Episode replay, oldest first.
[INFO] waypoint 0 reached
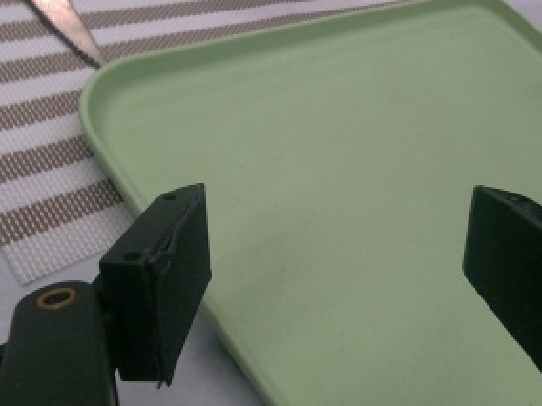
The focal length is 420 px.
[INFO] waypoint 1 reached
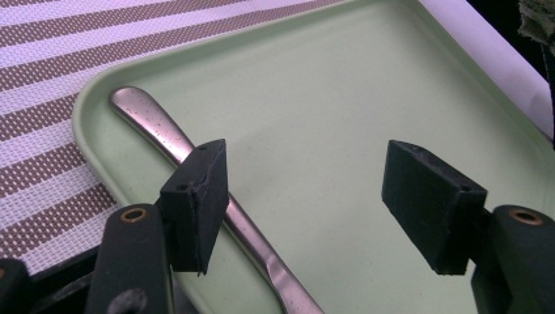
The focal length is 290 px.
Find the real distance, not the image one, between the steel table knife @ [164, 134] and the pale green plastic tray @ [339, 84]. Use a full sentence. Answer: Taking depth into account, the steel table knife @ [164, 134] and the pale green plastic tray @ [339, 84] are 0.139 m apart.
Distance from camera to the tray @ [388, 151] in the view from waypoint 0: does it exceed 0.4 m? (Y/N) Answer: N.
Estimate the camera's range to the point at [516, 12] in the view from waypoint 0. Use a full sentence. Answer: The estimated depth of the point at [516, 12] in the view from waypoint 0 from the camera is 0.352 m.
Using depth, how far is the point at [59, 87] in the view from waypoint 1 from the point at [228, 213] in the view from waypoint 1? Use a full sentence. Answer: A string stretched from the point at [59, 87] in the view from waypoint 1 to the point at [228, 213] in the view from waypoint 1 would measure 0.099 m.
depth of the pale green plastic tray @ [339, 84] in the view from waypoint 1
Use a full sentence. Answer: From where the picture was taken, the pale green plastic tray @ [339, 84] in the view from waypoint 1 is about 0.218 m away.
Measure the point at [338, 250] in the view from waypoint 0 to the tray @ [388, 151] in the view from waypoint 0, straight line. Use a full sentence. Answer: Going straight from the point at [338, 250] in the view from waypoint 0 to the tray @ [388, 151] in the view from waypoint 0 covers 0.072 m.
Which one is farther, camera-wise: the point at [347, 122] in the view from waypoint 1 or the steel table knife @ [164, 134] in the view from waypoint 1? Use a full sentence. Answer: Out of the point at [347, 122] in the view from waypoint 1 and the steel table knife @ [164, 134] in the view from waypoint 1, the one further from the camera is the point at [347, 122] in the view from waypoint 1.
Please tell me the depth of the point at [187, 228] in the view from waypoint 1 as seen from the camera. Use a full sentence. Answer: The range from the camera to the point at [187, 228] in the view from waypoint 1 is 0.071 m.
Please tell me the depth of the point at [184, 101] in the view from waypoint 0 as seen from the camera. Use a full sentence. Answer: In camera coordinates, the point at [184, 101] in the view from waypoint 0 has a depth of 0.188 m.
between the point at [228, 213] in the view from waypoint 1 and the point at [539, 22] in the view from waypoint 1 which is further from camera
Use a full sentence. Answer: When the point at [228, 213] in the view from waypoint 1 and the point at [539, 22] in the view from waypoint 1 are compared by camera distance, the farther is the point at [539, 22] in the view from waypoint 1.
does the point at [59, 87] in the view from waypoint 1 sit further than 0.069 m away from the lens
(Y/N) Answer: Y.
